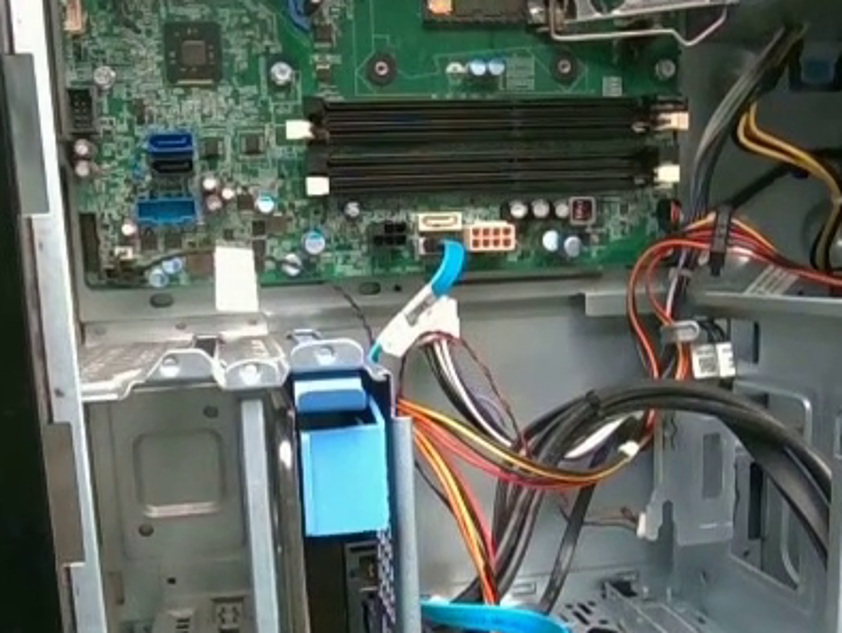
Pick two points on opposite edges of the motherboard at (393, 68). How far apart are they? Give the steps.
Actual span ≈ 24.6 cm
Opposite edges: (62, 80), (675, 59)
Span in the image = √((675 − 62)² + (80 − 59)²) = 613 px
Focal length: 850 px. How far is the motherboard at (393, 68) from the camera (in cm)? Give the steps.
Depth = focal length × actual span / span in the image = 850 × 24.6 / 613 = 34.1 cm
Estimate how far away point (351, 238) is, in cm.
33.8
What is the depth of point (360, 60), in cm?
33.0
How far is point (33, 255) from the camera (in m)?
0.178
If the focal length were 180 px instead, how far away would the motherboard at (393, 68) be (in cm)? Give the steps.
Depth = focal length × actual span / span in the image = 180 × 24.6 / 613 = 7.2 cm
